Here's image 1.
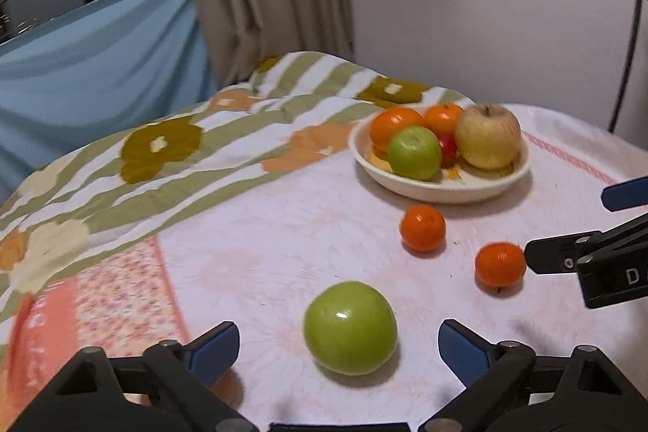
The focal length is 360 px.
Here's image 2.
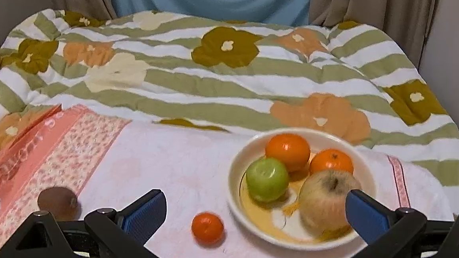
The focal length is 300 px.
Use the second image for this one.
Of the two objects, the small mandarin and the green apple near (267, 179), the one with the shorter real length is the small mandarin.
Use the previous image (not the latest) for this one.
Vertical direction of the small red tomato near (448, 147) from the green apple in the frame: up
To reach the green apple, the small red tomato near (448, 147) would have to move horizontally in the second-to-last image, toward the left.
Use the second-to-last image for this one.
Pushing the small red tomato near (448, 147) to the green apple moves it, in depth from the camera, closer
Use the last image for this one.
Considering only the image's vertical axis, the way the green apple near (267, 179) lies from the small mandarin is up.
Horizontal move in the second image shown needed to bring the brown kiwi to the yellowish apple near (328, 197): right.
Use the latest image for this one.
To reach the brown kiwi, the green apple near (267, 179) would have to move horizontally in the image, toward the left.
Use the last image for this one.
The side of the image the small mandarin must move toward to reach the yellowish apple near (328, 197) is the right.
